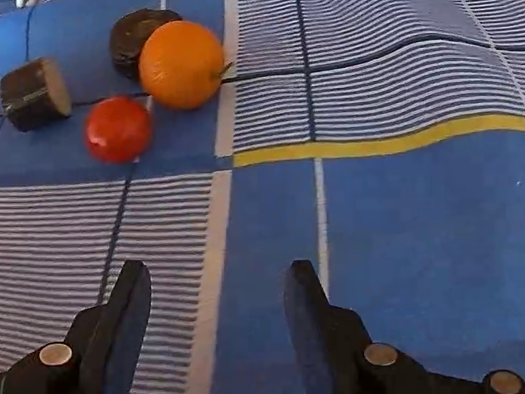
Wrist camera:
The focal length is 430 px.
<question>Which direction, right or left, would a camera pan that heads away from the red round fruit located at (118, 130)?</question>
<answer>Right.</answer>
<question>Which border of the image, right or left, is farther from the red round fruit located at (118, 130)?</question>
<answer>Right.</answer>
